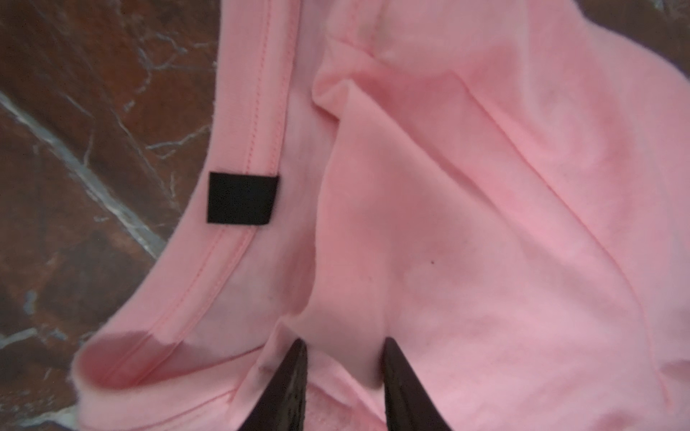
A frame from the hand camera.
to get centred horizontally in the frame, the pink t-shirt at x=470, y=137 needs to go left.
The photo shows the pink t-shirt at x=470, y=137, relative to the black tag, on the right.
